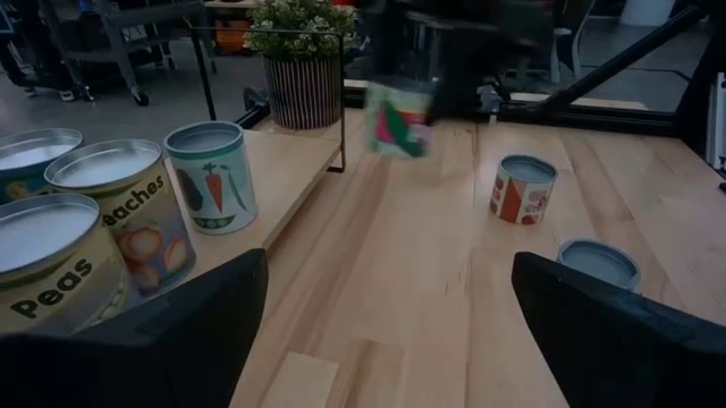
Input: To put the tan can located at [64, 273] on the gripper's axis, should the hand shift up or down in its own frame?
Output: In the gripper's frame, pointing straight at the tan can located at [64, 273] requires the gripper to move down.
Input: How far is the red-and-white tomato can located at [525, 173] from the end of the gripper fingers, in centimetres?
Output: About 35.4 centimetres.
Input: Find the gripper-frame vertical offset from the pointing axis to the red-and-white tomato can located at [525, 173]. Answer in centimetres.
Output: The gripper's vertical error to the red-and-white tomato can located at [525, 173], expressed in its own frame, is 5.0 centimetres down.
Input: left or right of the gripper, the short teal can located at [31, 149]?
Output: Going by the photo, left.
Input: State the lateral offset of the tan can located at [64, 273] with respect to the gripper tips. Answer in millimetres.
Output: 155 millimetres left to line up with the tan can located at [64, 273].
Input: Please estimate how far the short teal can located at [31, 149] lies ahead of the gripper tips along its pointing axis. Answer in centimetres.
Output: Close to 15.6 centimetres.
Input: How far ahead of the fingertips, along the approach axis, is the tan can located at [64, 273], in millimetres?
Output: Approximately 56 millimetres.
